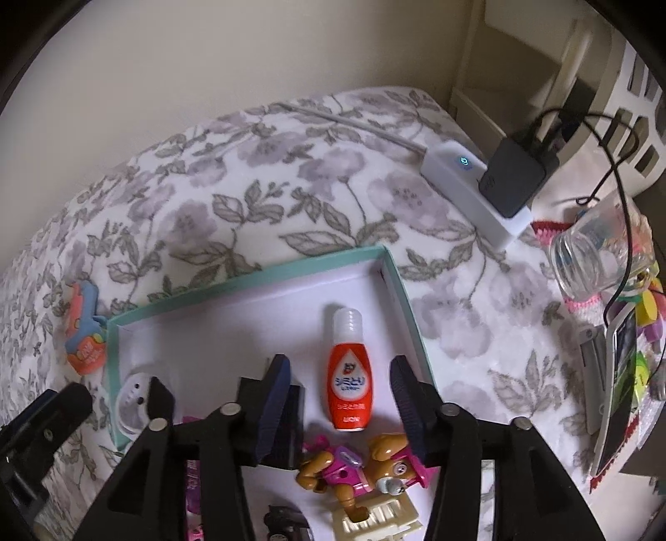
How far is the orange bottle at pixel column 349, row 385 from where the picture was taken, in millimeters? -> 141mm
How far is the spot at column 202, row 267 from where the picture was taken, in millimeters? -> 197mm
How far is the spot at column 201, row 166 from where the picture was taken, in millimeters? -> 245mm
